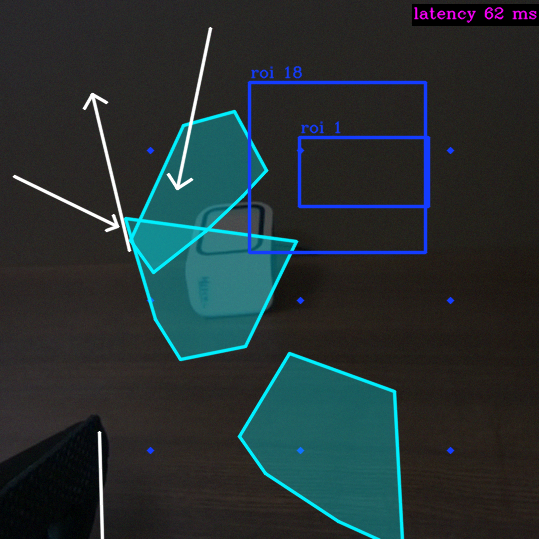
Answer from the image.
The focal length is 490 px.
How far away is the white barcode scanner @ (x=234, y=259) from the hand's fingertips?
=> 42.6 cm.
